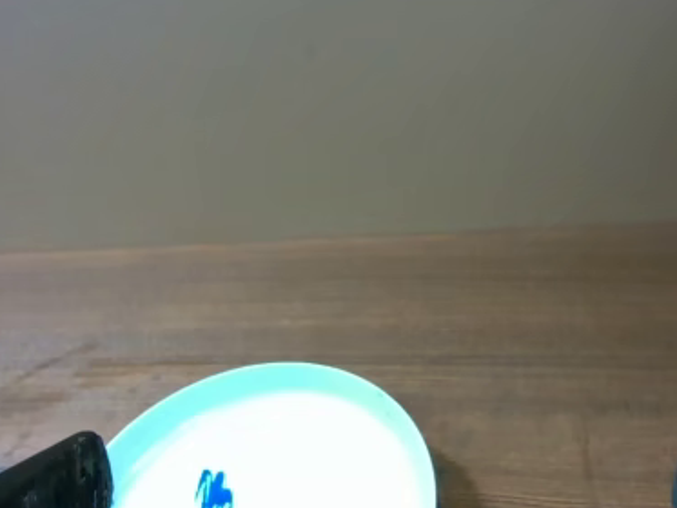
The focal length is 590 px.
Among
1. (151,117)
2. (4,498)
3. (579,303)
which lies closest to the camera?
(4,498)

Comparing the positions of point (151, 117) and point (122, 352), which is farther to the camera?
point (151, 117)

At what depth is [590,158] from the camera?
1.847 feet

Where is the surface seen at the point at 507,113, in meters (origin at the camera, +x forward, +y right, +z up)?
(0.557, 0.165, 0.137)

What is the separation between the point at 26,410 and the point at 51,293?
0.658 feet

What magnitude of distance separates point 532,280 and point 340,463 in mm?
273

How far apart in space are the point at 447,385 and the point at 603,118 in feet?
1.044

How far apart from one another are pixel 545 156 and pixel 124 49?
0.430m

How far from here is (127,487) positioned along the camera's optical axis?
12.94 inches

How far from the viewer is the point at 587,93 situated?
535 millimetres

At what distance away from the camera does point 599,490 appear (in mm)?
303

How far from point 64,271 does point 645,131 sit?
2.044 ft

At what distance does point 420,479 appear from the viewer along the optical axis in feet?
0.953

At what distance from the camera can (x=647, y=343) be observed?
1.339 ft

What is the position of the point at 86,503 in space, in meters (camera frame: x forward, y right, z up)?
(0.092, -0.038, -0.038)

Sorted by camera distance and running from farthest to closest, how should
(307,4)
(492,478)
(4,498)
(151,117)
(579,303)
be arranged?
(151,117)
(307,4)
(579,303)
(492,478)
(4,498)

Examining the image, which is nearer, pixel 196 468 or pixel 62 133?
pixel 196 468

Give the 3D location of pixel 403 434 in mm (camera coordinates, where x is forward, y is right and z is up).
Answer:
(312, 36, -96)

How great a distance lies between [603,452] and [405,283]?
248mm

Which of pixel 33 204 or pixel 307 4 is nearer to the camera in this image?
pixel 307 4

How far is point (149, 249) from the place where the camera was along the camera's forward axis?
69.3cm

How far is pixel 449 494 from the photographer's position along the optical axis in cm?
31.9

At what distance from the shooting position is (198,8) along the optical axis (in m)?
0.565
